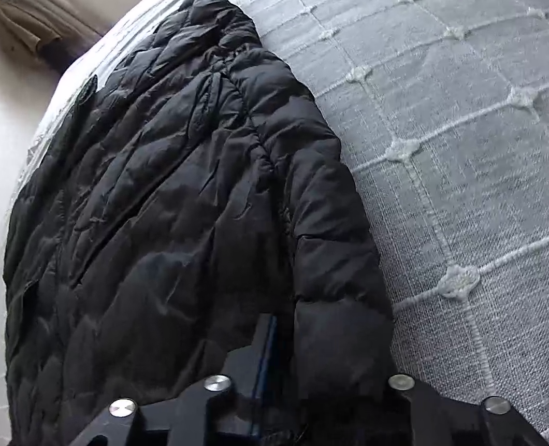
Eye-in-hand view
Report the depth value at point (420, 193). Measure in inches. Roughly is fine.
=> Looks like 5 in.
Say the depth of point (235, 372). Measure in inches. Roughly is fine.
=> Maybe 3 in.
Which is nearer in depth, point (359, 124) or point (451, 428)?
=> That's point (451, 428).
